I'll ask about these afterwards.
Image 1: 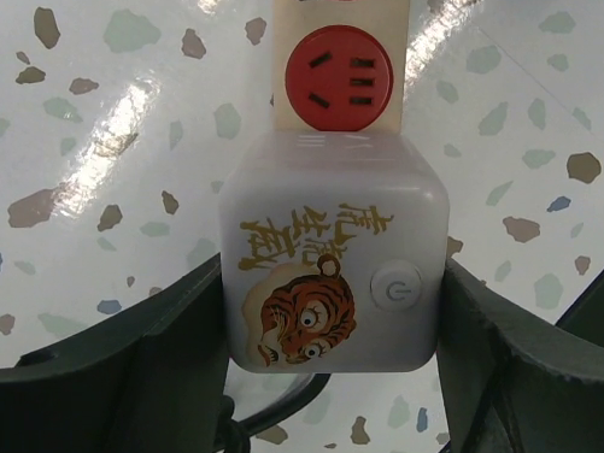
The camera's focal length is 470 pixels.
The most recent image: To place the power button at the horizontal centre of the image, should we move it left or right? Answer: Left
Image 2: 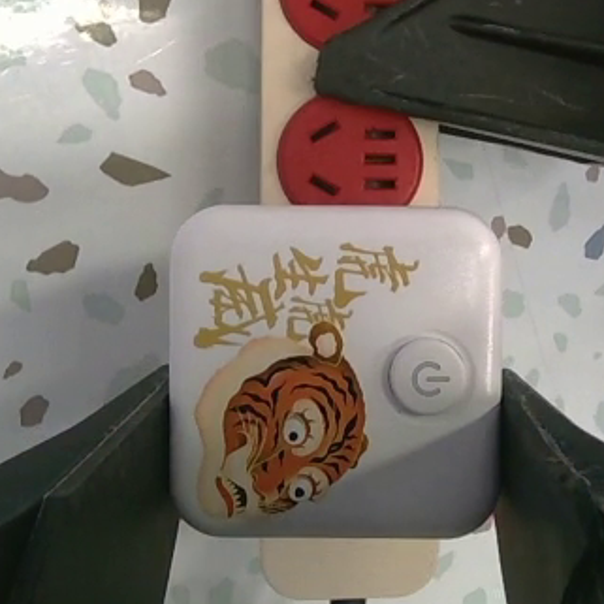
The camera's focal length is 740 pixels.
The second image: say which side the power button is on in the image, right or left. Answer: Right
